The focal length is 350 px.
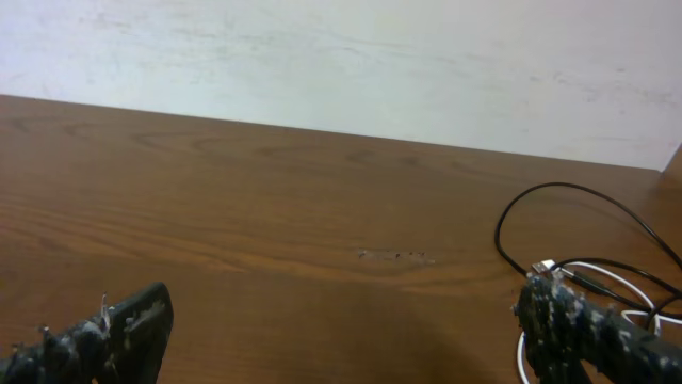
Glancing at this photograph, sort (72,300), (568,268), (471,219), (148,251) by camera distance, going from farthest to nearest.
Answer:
(471,219) → (568,268) → (148,251) → (72,300)

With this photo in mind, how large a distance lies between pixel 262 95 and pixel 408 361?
0.472 m

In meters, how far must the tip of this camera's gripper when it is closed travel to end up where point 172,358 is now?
0.207

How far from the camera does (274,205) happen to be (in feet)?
1.349

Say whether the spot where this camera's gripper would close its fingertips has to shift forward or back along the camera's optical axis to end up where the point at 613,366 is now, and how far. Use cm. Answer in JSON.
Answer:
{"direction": "back", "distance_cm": 3.4}

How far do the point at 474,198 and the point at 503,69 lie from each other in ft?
0.759

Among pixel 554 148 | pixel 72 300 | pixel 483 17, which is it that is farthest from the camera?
pixel 554 148

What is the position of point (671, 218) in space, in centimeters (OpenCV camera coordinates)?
(46.6, 3.8, 47.8)

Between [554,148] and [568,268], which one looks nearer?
[568,268]

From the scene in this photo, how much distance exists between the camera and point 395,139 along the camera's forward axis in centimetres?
61.4

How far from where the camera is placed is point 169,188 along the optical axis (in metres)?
0.418

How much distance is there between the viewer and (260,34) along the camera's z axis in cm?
53.5

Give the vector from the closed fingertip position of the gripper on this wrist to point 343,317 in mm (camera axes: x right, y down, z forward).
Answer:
(5, 70, 192)

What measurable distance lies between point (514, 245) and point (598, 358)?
363 mm

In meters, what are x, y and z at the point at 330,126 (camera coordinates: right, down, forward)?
(-0.012, -0.112, 0.608)

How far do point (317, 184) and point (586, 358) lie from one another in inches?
15.92

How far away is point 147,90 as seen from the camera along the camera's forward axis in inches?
23.24

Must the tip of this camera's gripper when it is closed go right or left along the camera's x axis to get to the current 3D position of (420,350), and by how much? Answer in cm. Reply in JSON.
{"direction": "right", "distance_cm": 6.4}

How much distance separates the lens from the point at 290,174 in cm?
47.5

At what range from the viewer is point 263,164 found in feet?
1.603

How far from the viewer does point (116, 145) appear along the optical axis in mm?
495

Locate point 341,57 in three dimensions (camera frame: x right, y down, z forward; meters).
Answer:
(0.006, -0.212, 0.548)

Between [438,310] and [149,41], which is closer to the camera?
[438,310]

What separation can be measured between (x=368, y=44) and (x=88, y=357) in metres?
0.544

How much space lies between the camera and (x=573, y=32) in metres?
0.518

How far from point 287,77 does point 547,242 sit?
1.452ft

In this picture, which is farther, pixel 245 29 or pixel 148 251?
pixel 245 29
